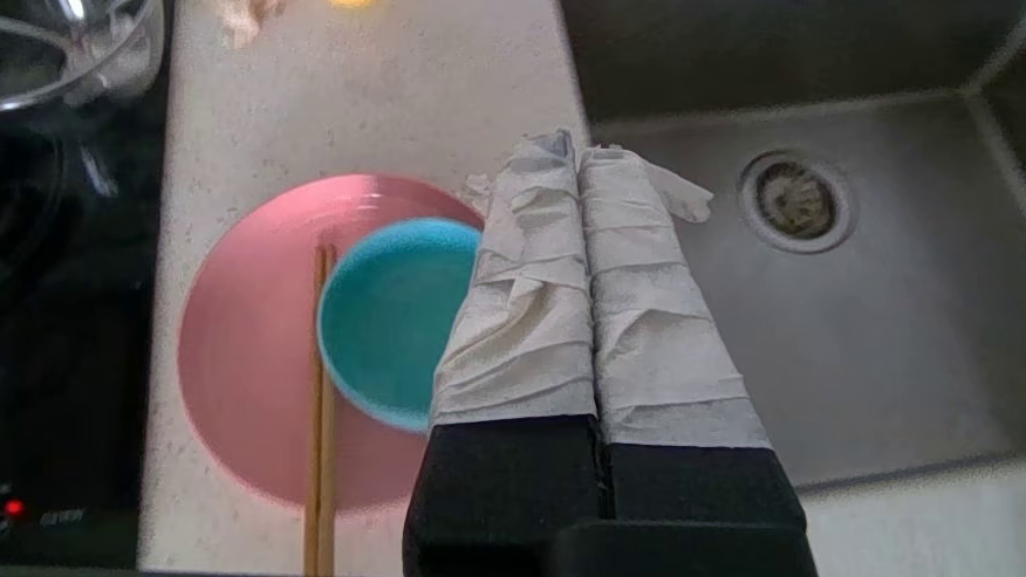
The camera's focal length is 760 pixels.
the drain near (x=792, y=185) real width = 11.6 cm.
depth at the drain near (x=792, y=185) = 77.4 cm.
